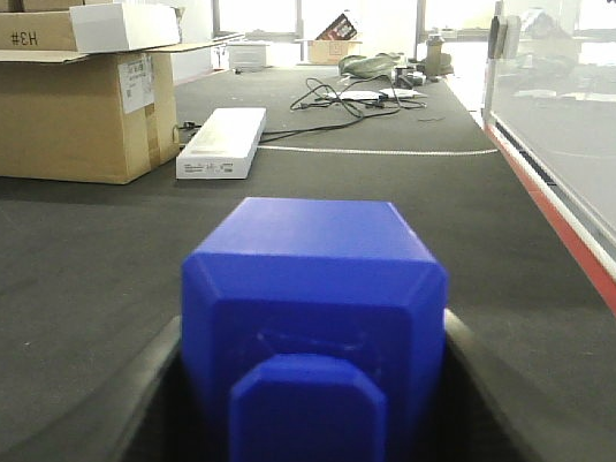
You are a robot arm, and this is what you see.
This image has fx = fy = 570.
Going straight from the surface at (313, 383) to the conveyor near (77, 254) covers 77.6 centimeters.
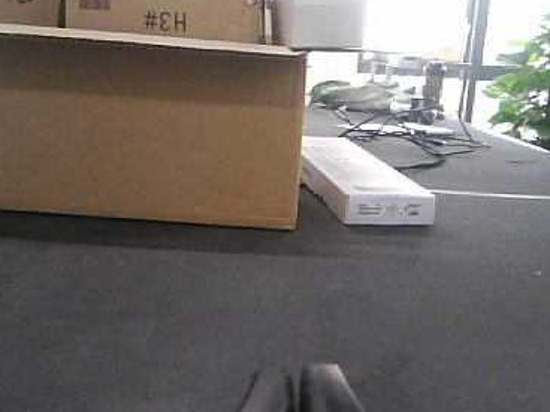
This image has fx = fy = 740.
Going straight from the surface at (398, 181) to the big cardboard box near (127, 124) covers 43.8 centimeters.
